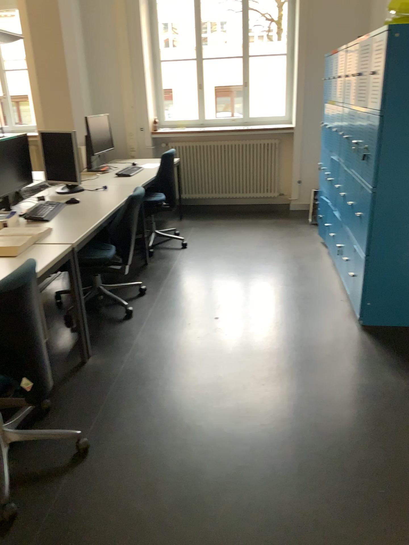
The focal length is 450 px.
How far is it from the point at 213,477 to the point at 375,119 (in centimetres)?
192

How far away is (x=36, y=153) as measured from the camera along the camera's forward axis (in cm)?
365

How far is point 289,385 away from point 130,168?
2.97m

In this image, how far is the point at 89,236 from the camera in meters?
2.78

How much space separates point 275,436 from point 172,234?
304 cm

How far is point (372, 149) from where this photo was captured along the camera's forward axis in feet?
7.80

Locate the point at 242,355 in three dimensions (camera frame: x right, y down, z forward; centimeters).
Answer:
(23, 53, 269)

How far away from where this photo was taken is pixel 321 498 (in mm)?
1728

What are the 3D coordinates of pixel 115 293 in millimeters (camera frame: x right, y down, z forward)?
(-697, 214, 3568)

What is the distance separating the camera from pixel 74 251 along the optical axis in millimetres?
2586

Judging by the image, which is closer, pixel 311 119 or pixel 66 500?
pixel 66 500

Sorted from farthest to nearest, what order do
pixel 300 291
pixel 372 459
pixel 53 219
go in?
pixel 300 291, pixel 53 219, pixel 372 459

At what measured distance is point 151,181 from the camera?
4664 mm

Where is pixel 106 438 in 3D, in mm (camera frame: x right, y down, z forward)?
(-443, 784, 2068)

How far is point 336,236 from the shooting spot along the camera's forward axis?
341 cm

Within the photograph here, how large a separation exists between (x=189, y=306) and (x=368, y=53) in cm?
197

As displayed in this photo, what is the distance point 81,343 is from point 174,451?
3.39ft

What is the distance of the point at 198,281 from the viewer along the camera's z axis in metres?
3.74

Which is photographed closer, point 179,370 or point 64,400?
point 64,400

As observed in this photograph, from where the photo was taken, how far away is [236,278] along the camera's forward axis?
375 cm

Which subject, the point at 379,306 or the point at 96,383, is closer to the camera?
the point at 96,383

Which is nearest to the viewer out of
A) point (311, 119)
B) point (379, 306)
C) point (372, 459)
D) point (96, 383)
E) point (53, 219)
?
point (372, 459)

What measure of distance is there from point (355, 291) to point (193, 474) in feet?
5.35
